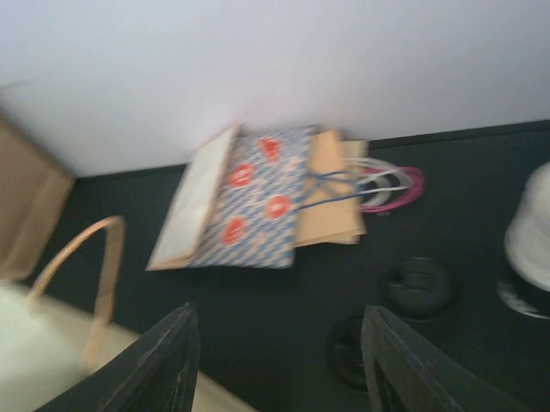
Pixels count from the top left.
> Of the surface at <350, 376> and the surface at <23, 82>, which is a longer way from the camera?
surface at <23, 82>
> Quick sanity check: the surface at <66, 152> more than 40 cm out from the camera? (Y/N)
Y
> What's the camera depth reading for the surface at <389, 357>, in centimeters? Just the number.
7.3
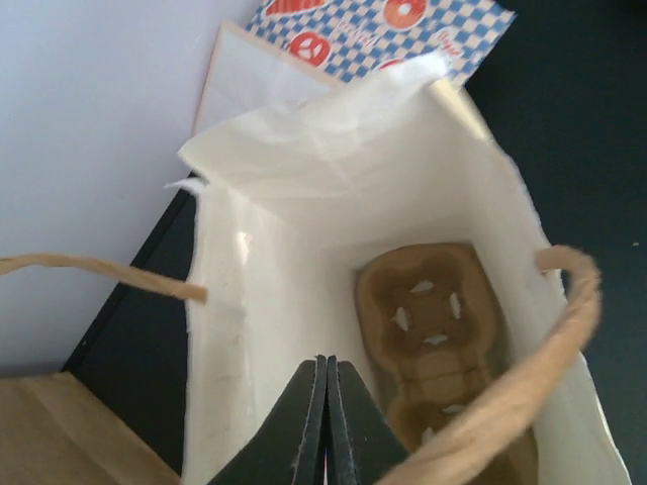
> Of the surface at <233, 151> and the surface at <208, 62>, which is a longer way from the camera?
surface at <208, 62>
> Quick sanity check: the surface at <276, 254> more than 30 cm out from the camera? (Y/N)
N
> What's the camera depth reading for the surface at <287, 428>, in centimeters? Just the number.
6.0
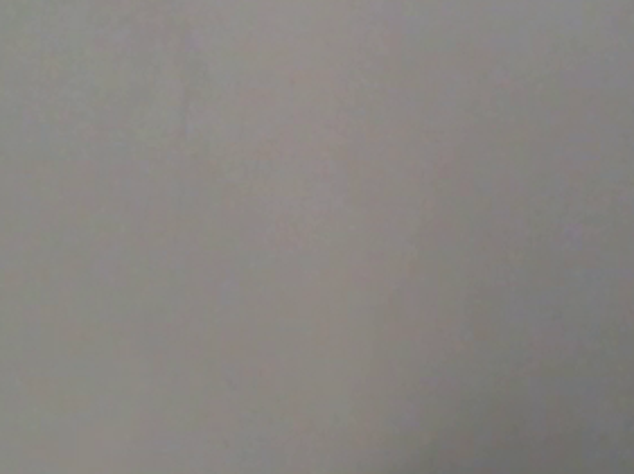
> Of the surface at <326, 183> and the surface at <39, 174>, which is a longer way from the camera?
surface at <39, 174>
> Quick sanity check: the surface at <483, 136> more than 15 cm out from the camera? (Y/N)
N
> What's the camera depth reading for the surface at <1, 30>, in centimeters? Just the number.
13.8
